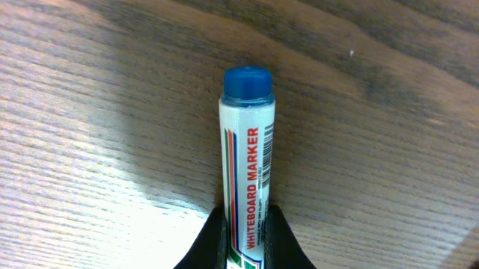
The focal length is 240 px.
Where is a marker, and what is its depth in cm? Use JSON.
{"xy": [247, 100], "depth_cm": 6.4}
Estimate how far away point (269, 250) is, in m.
0.062
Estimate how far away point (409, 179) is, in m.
0.092
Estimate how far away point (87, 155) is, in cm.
8.7
